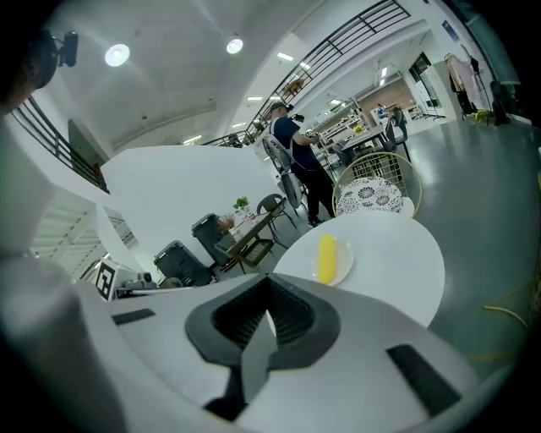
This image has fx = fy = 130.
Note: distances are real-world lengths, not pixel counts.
The Euclidean distance from pixel 254,128 to pixel 265,194 measures 4.2 m.
Depth comparison of pixel 172,200 and pixel 254,128: the farther is pixel 254,128.
Of pixel 228,238 and pixel 265,194, the more remote from the camera is pixel 265,194.
Relative to the camera, pixel 241,163 sits at a depth of 3.6 m.
The Euclidean distance from pixel 172,200 to pixel 241,163 measures 2.1 m.
Straight-line distance, pixel 171,279 to pixel 228,238: 1.2 m.
In this image, the depth of pixel 343,154 is roughly 1.7 m.
